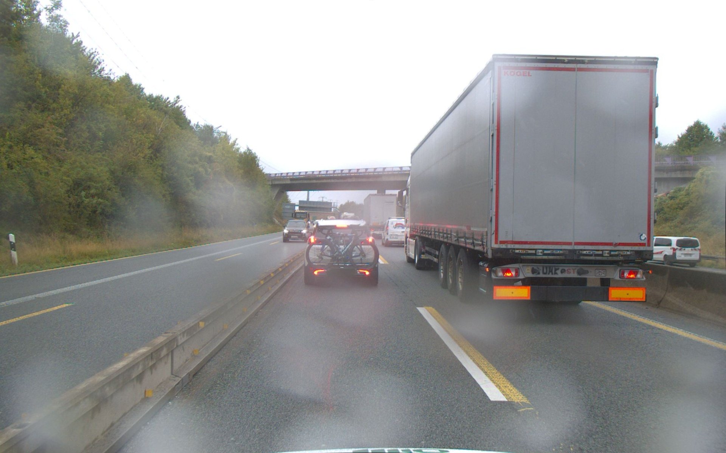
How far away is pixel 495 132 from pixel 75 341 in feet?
20.9

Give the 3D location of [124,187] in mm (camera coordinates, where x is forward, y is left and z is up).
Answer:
(36046, 14425, 2021)

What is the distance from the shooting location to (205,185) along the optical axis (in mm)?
57602

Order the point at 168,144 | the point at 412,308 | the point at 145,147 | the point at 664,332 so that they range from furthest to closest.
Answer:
1. the point at 168,144
2. the point at 145,147
3. the point at 412,308
4. the point at 664,332

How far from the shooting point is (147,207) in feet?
123

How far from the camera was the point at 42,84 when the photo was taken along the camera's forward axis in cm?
3567

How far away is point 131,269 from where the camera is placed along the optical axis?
60.7 ft

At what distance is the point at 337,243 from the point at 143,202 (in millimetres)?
26085

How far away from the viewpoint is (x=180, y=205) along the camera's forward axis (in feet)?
152

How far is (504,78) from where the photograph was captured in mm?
9151

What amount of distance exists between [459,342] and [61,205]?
2592 cm

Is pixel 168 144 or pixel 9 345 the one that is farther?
pixel 168 144

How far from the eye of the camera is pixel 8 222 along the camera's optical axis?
24123 millimetres

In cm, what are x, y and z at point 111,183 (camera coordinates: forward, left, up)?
(3137, 1324, 194)

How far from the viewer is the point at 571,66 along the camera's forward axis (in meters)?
9.11

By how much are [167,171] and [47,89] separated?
11312 millimetres

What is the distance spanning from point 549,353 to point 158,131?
54683 mm

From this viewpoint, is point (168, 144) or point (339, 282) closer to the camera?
point (339, 282)

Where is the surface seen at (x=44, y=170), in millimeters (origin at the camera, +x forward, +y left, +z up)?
(24079, 12796, 1980)

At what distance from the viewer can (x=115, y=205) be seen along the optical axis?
3419cm

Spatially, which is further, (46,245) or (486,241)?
(46,245)

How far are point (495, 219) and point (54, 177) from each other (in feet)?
69.6

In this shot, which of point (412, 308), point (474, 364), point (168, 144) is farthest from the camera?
point (168, 144)
